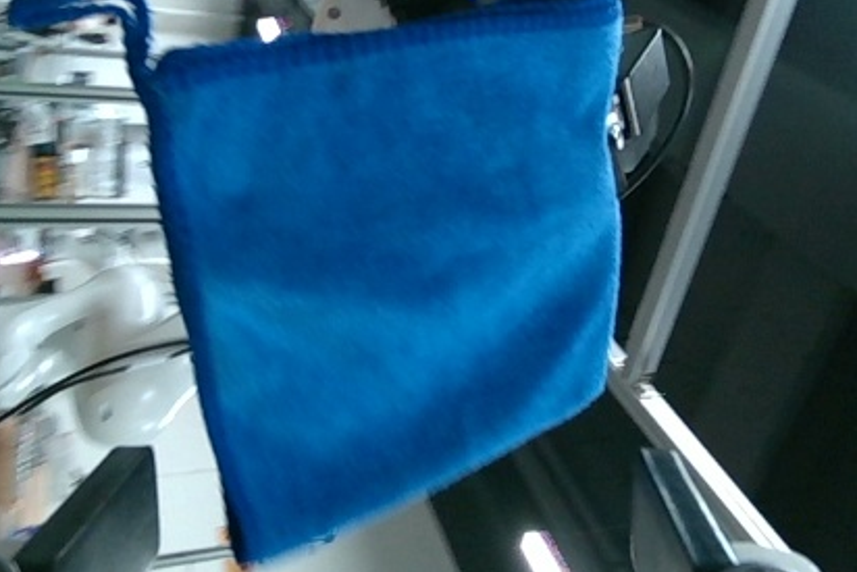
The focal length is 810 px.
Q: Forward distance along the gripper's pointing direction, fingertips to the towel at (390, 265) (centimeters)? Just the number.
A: 5.7
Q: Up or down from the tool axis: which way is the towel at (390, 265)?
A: up
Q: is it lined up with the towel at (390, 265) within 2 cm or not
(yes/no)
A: no
